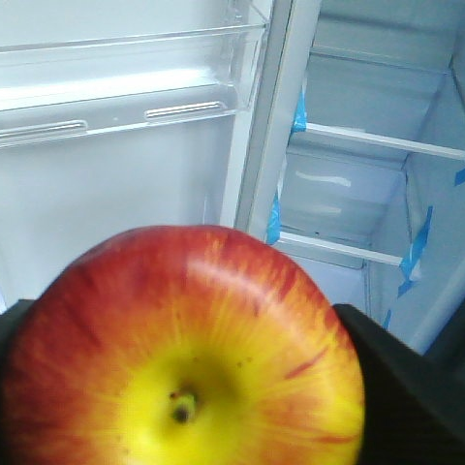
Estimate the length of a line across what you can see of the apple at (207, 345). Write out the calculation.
Real size ≈ 6.6 cm
Endpoints: (11, 345), (352, 345)
Size in pixels = 352 - 11 = 341 px
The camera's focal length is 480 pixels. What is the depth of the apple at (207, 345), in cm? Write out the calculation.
Distance from the camera = focal length * real size / size in pixels = 480 * 6.6 / 341 = 9.3 cm
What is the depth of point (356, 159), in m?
1.088
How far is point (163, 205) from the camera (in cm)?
60.8
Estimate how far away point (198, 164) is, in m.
0.580
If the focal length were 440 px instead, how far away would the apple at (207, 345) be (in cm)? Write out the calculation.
Distance from the camera = focal length * real size / size in pixels = 440 * 6.6 / 341 = 8.5 cm
